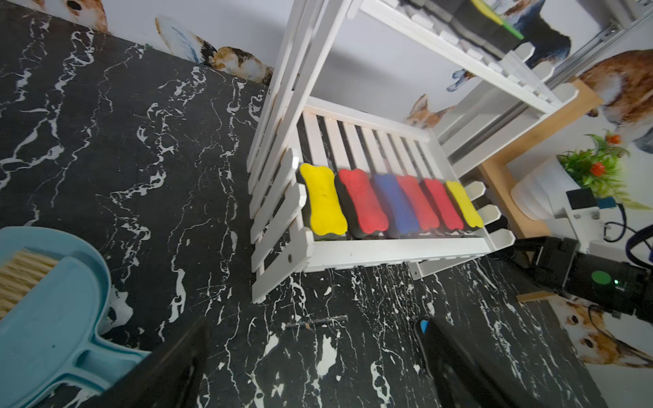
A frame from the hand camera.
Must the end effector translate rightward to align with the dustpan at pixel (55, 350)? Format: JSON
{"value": false}
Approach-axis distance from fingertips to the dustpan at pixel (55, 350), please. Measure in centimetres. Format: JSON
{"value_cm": 4.9}
